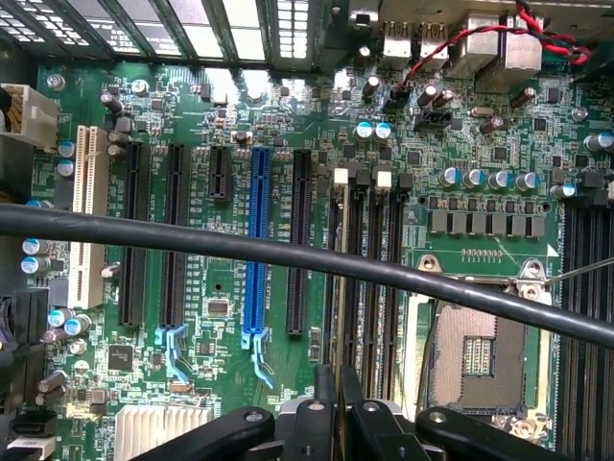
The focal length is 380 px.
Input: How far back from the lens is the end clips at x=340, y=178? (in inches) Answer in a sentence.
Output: Relative to the camera, the end clips at x=340, y=178 sits at a depth of 6.9 in.
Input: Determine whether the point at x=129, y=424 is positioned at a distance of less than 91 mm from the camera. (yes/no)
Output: No.
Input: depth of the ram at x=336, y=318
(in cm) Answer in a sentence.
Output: From the lens, the ram at x=336, y=318 is about 19.2 cm away.
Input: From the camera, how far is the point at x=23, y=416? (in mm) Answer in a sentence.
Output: From the viewpoint of this photo, the point at x=23, y=416 is 184 mm away.
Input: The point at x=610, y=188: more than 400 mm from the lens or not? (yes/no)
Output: No.
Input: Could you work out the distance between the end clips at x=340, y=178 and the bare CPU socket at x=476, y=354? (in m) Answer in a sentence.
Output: A straight line from the end clips at x=340, y=178 to the bare CPU socket at x=476, y=354 would be 0.116 m long.
